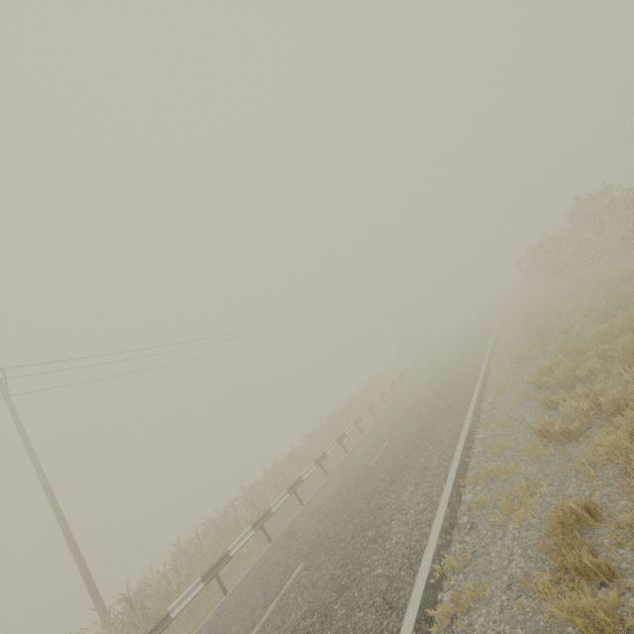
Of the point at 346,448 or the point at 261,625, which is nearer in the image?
the point at 261,625

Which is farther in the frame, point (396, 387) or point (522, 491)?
point (396, 387)

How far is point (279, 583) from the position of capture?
23.1 feet

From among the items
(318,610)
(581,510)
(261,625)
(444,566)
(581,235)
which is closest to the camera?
(581,510)

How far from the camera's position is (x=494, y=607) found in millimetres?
3586

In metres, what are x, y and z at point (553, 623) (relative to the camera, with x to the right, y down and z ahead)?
(2.28, 2.95, 3.05)

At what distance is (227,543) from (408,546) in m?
10.1

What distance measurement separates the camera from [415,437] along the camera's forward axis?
10.3m

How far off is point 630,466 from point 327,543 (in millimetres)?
6062

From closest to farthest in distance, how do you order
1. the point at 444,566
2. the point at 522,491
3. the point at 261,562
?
the point at 444,566 → the point at 522,491 → the point at 261,562

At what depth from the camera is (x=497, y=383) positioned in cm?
1059

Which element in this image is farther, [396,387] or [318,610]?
[396,387]

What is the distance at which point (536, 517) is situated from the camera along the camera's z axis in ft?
14.3

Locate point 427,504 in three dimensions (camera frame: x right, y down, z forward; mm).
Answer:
(2151, 3655, 6172)

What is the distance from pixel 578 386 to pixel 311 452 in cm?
1481

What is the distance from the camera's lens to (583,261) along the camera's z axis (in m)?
16.6

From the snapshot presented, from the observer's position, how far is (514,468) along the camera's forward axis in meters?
5.62

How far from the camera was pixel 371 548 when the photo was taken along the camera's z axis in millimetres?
5953

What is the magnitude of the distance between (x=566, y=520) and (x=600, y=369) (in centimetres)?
428

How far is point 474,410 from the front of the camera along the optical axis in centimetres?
935
